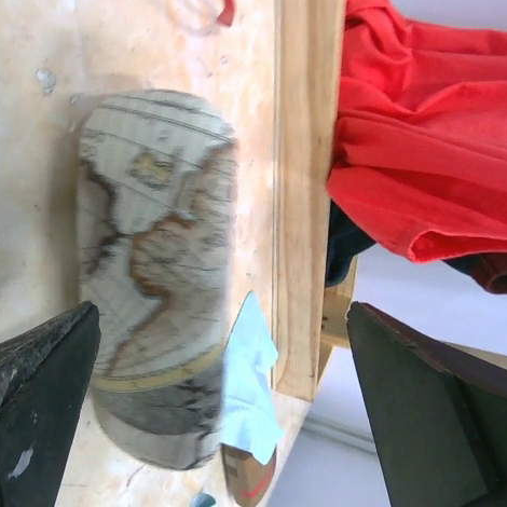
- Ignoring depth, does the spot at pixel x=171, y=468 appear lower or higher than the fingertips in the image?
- The spot at pixel x=171, y=468 is lower in the image.
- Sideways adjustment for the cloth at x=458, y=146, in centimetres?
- Looks like 16.2 centimetres to the right.
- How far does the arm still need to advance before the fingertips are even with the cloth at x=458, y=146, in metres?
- The cloth at x=458, y=146 is 0.168 metres ahead.
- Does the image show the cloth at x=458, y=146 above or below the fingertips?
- In the image, the cloth at x=458, y=146 is above the fingertips.
